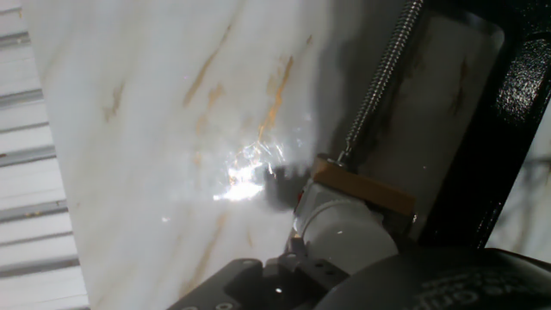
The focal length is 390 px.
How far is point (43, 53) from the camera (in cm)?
30.1
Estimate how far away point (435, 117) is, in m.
0.305
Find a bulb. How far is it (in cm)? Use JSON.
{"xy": [339, 237], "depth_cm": 19.3}
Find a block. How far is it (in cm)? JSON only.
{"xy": [366, 187], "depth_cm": 26.9}
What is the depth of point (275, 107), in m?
0.304
